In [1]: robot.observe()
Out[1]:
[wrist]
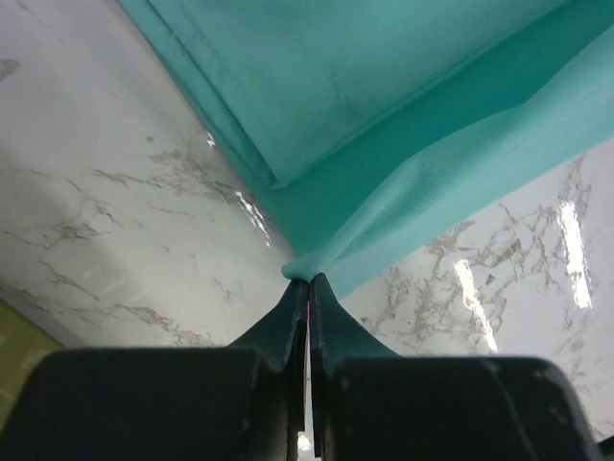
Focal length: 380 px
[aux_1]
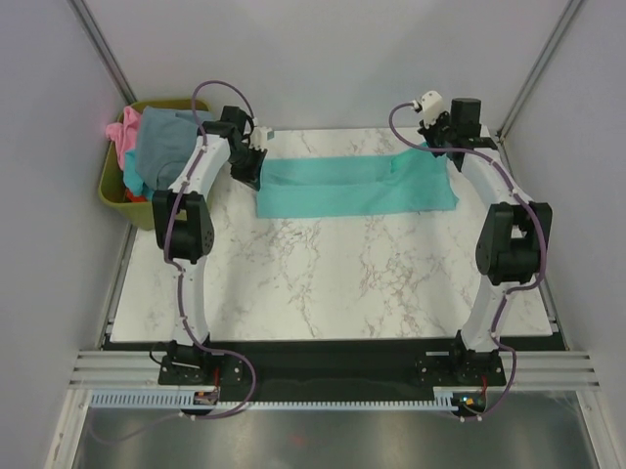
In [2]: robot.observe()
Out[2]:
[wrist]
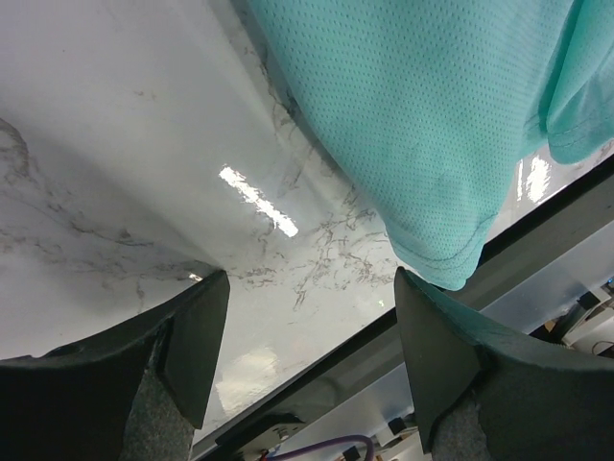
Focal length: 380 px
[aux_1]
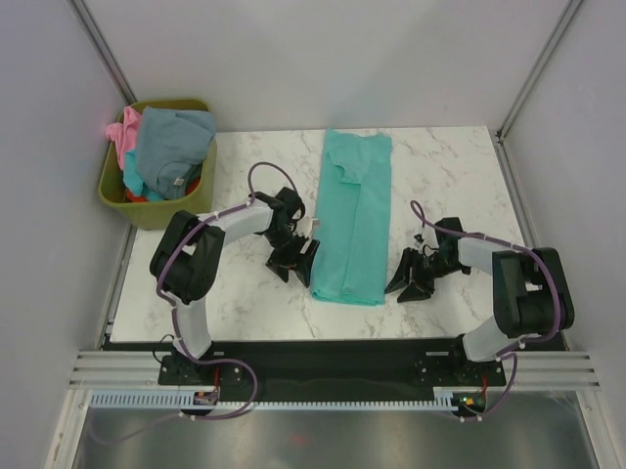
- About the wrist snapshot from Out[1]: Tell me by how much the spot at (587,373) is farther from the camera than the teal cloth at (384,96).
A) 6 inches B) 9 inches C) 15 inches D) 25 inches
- A) 6 inches
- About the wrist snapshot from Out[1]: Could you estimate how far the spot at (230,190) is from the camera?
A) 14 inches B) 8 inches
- B) 8 inches
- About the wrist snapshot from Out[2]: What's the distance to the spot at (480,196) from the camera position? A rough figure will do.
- 5 inches
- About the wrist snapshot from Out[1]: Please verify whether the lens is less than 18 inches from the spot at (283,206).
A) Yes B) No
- A) Yes
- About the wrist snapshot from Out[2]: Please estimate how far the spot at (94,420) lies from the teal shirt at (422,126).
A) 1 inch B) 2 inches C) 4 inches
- C) 4 inches
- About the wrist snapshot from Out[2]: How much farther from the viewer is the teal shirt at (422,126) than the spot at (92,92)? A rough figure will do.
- 1 inch
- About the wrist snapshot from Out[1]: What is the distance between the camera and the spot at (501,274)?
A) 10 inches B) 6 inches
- A) 10 inches
